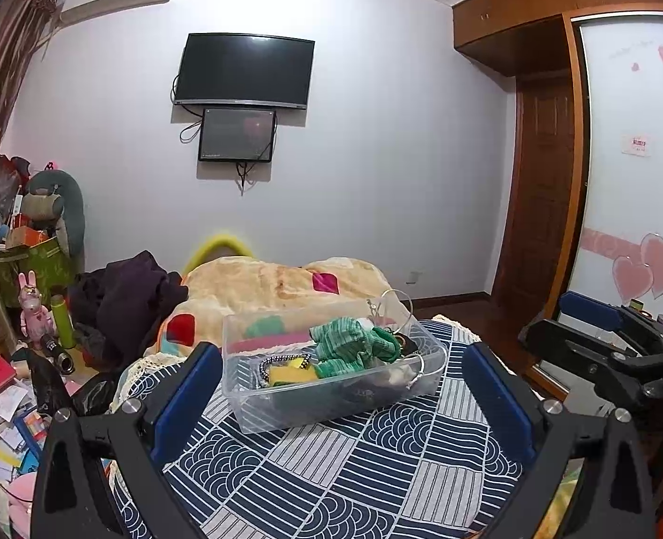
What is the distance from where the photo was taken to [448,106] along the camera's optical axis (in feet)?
5.633

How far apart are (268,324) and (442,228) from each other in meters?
1.889

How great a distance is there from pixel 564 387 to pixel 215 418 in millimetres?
1539

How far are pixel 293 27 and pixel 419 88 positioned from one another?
0.918m

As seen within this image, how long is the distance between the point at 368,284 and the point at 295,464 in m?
0.760

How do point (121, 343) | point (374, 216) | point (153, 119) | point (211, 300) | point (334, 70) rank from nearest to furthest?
point (121, 343) < point (211, 300) < point (153, 119) < point (334, 70) < point (374, 216)

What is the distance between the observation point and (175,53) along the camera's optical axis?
1.103 m

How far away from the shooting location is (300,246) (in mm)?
1727

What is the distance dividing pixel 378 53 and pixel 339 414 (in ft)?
6.380

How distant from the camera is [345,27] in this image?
1.333 m

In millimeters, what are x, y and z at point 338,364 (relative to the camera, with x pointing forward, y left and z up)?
(302, -7, -103)

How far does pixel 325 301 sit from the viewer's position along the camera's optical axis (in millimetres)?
812

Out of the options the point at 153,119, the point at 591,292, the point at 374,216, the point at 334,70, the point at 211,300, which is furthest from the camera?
the point at 374,216

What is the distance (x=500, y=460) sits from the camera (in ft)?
0.742

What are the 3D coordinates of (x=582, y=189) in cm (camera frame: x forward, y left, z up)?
(93.4, -116.9, 36.9)

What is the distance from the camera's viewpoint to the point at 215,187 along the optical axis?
1457mm

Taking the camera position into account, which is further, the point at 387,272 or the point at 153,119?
the point at 387,272

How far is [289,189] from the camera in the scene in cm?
159.2

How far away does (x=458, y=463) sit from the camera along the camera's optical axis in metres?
0.235

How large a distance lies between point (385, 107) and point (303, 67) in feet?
1.902

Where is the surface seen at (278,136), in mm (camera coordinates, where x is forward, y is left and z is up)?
(1472, 299, 735)

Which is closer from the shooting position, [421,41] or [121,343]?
[121,343]
